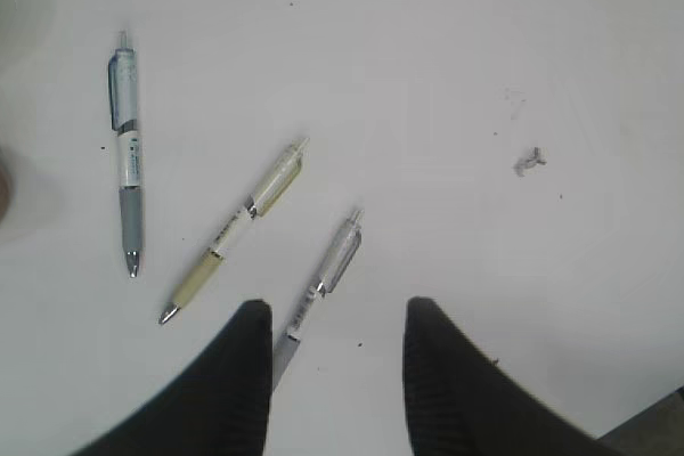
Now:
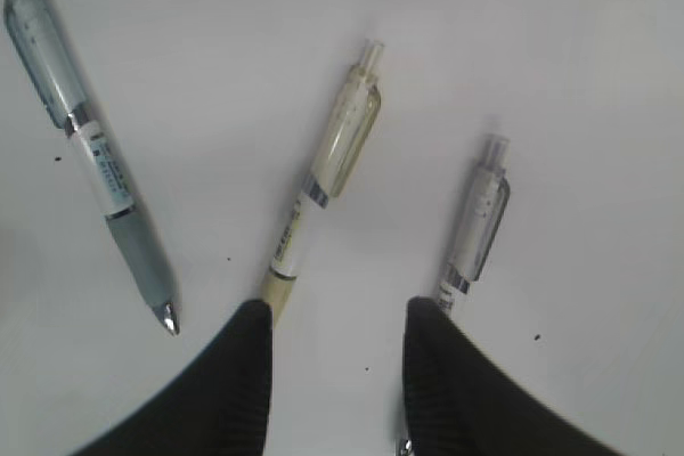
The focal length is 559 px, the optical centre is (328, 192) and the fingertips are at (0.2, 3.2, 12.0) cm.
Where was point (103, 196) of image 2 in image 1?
[124, 174]
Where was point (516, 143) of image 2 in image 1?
[367, 216]
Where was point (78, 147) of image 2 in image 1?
[121, 142]
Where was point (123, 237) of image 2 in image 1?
[125, 202]
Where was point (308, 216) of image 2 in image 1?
[243, 221]
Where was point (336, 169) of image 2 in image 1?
[266, 198]
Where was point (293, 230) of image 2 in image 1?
[230, 227]
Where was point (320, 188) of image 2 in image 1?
[254, 207]
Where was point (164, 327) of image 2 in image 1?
[128, 268]
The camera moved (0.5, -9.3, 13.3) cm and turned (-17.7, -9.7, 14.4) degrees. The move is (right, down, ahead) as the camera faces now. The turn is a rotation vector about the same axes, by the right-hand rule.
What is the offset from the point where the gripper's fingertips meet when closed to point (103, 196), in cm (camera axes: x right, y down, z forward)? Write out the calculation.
Same point in image 1: (124, 174)
Lens distortion: small
With the camera's turn undone = (124, 174) rotated by (17.7, 9.7, -14.4) degrees = (199, 41)
Disparity in y = 41 - 196 = -155 px
Pixels from centre = 41 - 192 = -151 px
Depth = (focal length · move down - pixels from centre · move ahead) / disparity = (559 · (-9.3) - (-151) · 13.3) / (-155) = (-5198.7 - (-2008.3)) / (-155) = -3190.4 / (-155) = 20.6 cm
Right of the camera = (x - centre x) · depth / focal length = (103 - 328) · 20.6 / 559 = -8.3 cm
Down from the camera = (y - centre y) · depth / focal length = (196 - 192) · 20.6 / 559 = 0.1 cm
From the fingertips = (right, down, depth) - fingertips = (-8.3, 0.1, 20.6) - (0.2, 3.2, 12.0) = (-8.5, -3.1, 8.6) cm
Between the fingers? no
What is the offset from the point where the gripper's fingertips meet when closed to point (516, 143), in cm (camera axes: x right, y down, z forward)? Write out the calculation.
Same point in image 1: (367, 216)
Lens distortion: small
With the camera's turn undone = (367, 216) rotated by (17.7, 9.7, -14.4) degrees = (450, 15)
Disparity in y = 15 - 143 = -128 px
Pixels from centre = 15 - 192 = -177 px
Depth = (focal length · move down - pixels from centre · move ahead) / disparity = (559 · (-9.3) - (-177) · 13.3) / (-128) = (-5198.7 - (-2354.1)) / (-128) = -2844.6 / (-128) = 22.2 cm
Right of the camera = (x - centre x) · depth / focal length = (516 - 328) · 22.2 / 559 = 7.5 cm
Down from the camera = (y - centre y) · depth / focal length = (143 - 192) · 22.2 / 559 = -1.9 cm
From the fingertips = (right, down, depth) - fingertips = (7.5, -1.9, 22.2) - (0.2, 3.2, 12.0) = (7.3, -5.1, 10.2) cm
Between the fingers? no
